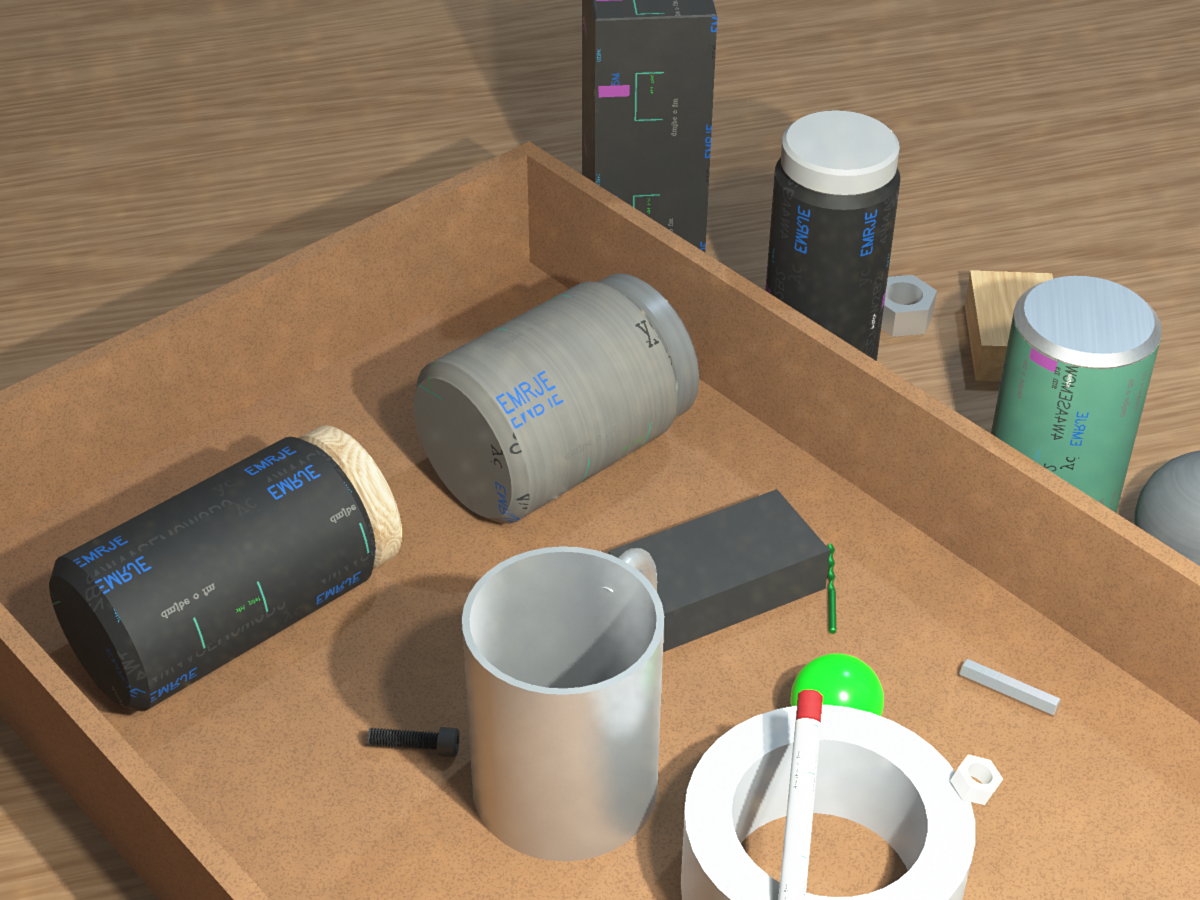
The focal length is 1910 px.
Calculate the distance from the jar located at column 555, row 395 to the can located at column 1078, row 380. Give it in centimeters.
around 23.6 cm
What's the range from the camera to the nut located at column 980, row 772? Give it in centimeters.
around 75.5 cm
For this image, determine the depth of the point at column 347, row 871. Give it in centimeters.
around 78.0 cm
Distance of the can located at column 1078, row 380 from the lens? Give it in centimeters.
around 84.9 cm
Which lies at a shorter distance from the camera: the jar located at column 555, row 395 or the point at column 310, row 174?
the jar located at column 555, row 395
